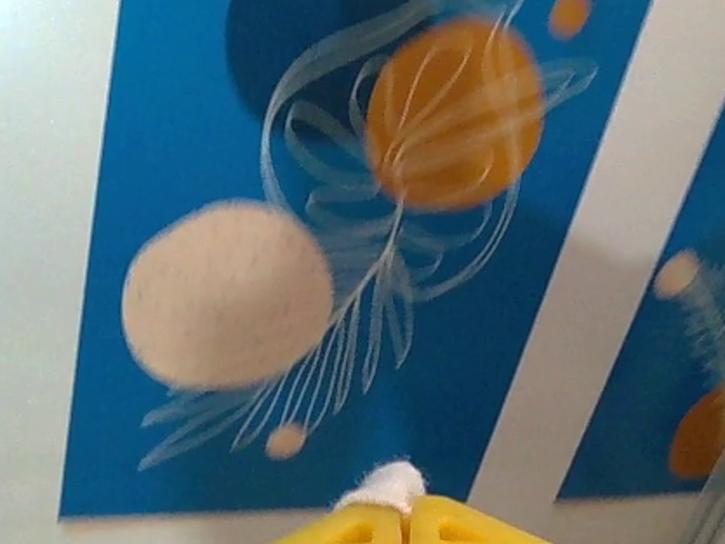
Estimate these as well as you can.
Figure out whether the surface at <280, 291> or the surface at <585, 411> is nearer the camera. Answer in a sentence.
Depth-wise, of the surface at <585, 411> and the surface at <280, 291>, the nearer is the surface at <280, 291>.
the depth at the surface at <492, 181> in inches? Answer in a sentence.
The range from the camera to the surface at <492, 181> is 23 inches.
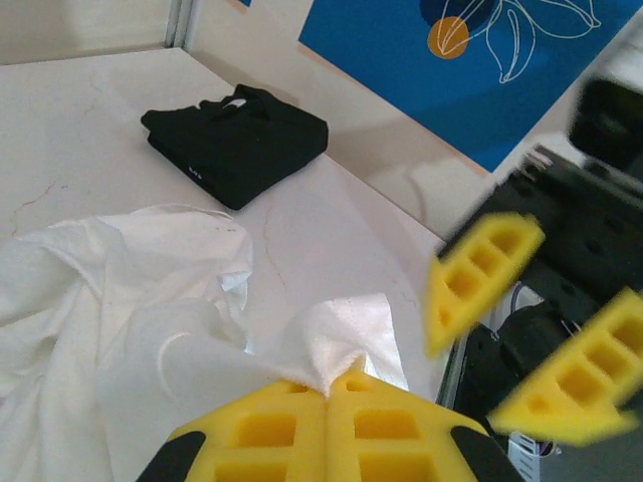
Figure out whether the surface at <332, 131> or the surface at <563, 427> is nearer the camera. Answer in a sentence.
Depth-wise, of the surface at <563, 427> and the surface at <332, 131>, the nearer is the surface at <563, 427>.
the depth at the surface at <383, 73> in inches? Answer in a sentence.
The range from the camera to the surface at <383, 73> is 26 inches.
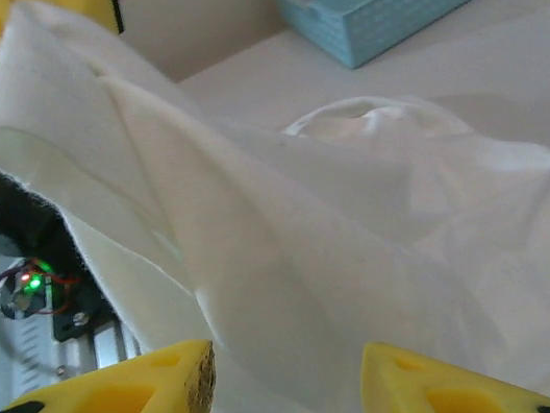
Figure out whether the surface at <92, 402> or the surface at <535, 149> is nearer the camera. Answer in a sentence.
Depth-wise, of the surface at <535, 149> and the surface at <92, 402>, the nearer is the surface at <92, 402>.
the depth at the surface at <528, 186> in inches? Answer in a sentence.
The range from the camera to the surface at <528, 186> is 13 inches.
